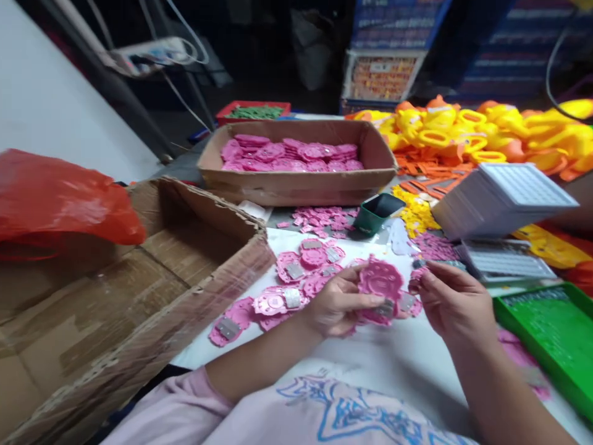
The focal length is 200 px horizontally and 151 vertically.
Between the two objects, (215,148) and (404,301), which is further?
(215,148)

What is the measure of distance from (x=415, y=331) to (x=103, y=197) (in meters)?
0.580

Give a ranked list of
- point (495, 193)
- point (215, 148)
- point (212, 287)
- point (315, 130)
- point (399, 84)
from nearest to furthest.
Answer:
point (212, 287) → point (495, 193) → point (215, 148) → point (315, 130) → point (399, 84)

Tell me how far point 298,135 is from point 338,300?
585 mm

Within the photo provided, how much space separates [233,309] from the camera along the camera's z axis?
0.356 metres

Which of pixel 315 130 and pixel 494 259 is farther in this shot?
pixel 315 130

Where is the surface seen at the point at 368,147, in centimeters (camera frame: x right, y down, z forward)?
(20.7, -28.4, 55.4)

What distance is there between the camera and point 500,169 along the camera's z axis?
1.126 ft

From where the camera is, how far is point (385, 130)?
70.2 centimetres

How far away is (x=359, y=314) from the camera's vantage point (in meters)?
0.248

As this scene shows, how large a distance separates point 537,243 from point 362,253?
0.365m

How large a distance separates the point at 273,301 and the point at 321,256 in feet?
0.447

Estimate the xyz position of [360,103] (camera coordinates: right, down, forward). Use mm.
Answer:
(566, -1384, 1700)

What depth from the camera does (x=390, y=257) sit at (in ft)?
1.346

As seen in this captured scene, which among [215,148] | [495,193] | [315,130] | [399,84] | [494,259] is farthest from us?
[399,84]

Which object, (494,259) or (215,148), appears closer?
(494,259)

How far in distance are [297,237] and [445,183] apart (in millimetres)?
488

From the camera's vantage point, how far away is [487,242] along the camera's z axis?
0.388 meters

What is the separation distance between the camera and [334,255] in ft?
1.335

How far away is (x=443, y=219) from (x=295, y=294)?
0.401 m

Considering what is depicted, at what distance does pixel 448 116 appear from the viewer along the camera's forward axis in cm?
56.6

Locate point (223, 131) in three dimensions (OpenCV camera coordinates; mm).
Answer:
(-197, -328, 543)

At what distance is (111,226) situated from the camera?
307 mm
